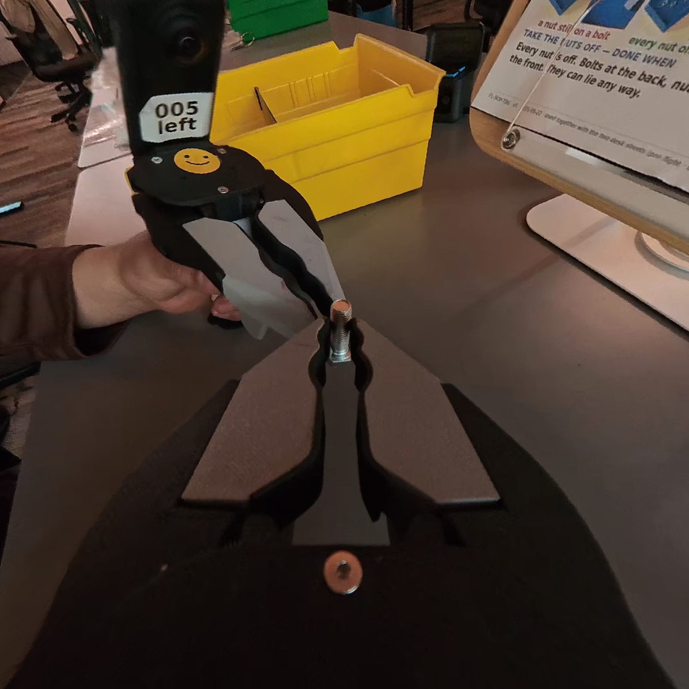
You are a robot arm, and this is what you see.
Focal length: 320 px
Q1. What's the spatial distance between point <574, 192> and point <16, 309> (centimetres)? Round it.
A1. My estimate is 42 centimetres.

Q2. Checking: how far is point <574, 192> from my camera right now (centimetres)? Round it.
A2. Its depth is about 20 centimetres.

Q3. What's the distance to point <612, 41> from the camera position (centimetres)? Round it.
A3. Depth: 19 centimetres.

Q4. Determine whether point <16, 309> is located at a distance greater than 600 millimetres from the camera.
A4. no

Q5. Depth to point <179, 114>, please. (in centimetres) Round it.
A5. Roughly 18 centimetres from the viewpoint.

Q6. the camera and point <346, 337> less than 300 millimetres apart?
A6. yes

